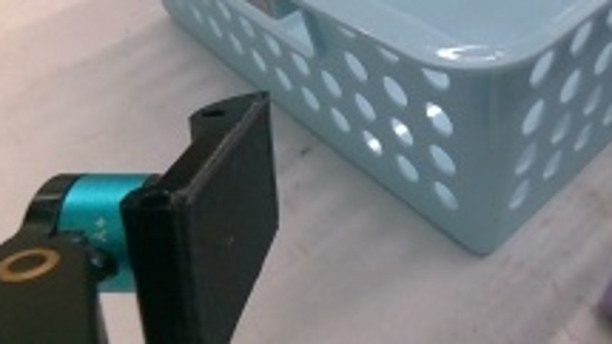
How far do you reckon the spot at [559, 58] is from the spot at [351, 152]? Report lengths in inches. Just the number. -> 3.4
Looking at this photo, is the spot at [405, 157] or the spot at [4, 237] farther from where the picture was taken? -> spot at [4, 237]
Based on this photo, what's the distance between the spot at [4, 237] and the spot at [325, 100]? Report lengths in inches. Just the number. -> 4.4
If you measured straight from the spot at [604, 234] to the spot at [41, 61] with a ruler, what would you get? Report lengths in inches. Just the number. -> 9.4
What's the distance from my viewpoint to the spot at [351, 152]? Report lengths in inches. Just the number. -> 7.9
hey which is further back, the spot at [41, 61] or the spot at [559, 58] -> spot at [41, 61]
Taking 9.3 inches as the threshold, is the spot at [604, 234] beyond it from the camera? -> No
